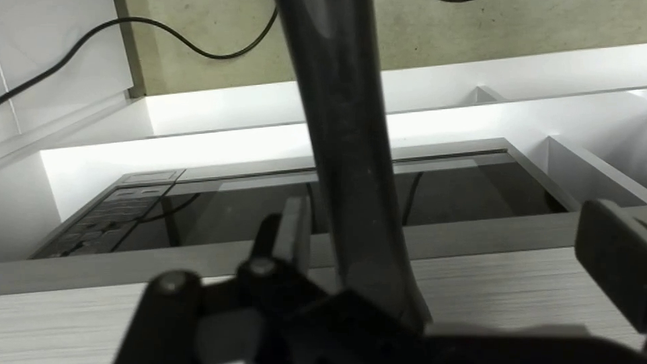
[INFO] estimated depth of pixel (13, 236): 26 inches
[INFO] distance the handle at (351, 134) to pixel (117, 307): 8 inches
[INFO] nearer the camera, pixel (117, 307) or pixel (306, 39): Pixel (306, 39)
